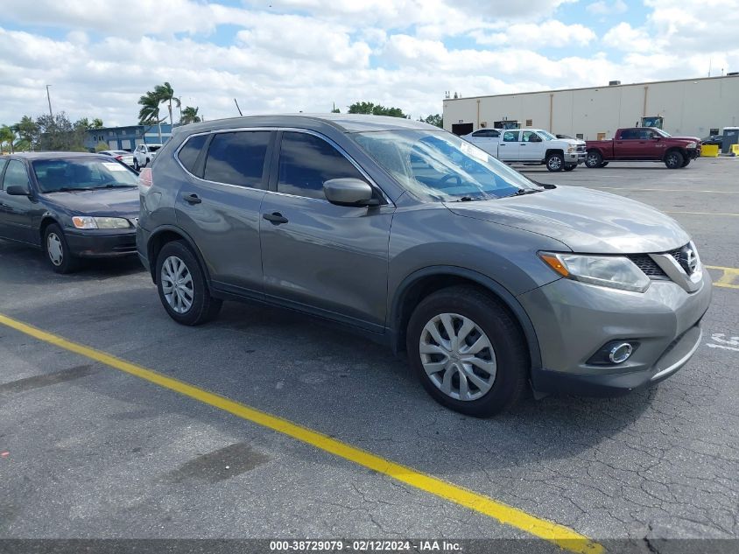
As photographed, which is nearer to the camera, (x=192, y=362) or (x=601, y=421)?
(x=601, y=421)

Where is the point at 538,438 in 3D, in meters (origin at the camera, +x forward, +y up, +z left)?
(3.49, -0.90, -0.94)

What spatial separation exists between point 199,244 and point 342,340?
4.76 feet

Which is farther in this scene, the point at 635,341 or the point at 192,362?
the point at 192,362

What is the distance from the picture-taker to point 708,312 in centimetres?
567

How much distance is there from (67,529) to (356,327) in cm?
208

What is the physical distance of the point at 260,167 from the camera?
4.87 m

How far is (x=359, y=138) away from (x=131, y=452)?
2.46 metres

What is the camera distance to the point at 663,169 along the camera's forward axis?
2640 cm

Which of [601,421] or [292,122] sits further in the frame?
[292,122]

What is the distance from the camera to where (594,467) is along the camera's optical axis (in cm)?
318

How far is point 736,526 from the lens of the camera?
105 inches

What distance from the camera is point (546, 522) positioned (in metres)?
2.74

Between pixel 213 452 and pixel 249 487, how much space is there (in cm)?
44

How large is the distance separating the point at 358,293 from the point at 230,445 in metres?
1.27

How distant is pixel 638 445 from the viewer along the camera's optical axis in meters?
3.37

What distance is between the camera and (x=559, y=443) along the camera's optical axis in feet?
11.3

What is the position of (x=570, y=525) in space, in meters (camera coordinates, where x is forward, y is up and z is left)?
(2.72, -1.08, -0.87)

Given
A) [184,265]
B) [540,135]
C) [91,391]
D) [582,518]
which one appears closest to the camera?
[582,518]

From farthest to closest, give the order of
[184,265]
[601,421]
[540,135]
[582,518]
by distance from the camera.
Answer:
[540,135] → [184,265] → [601,421] → [582,518]

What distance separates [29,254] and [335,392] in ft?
25.7

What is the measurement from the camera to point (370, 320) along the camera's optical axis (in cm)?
413

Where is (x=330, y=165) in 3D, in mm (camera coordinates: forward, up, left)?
(4379, 777, 272)
